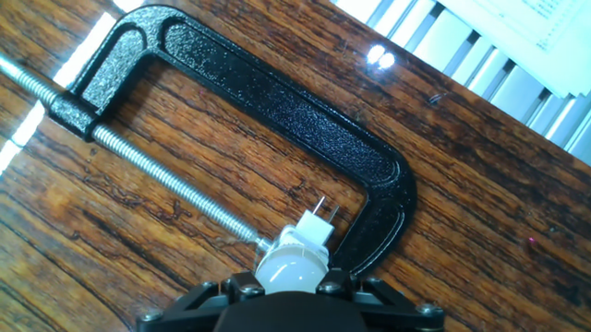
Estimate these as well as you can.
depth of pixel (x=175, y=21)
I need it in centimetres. 35.1 cm
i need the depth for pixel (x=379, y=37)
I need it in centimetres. 36.4 cm
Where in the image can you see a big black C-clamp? (x=276, y=101)
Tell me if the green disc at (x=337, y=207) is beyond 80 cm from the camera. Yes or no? Not visible
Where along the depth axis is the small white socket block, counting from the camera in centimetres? 34.2 cm
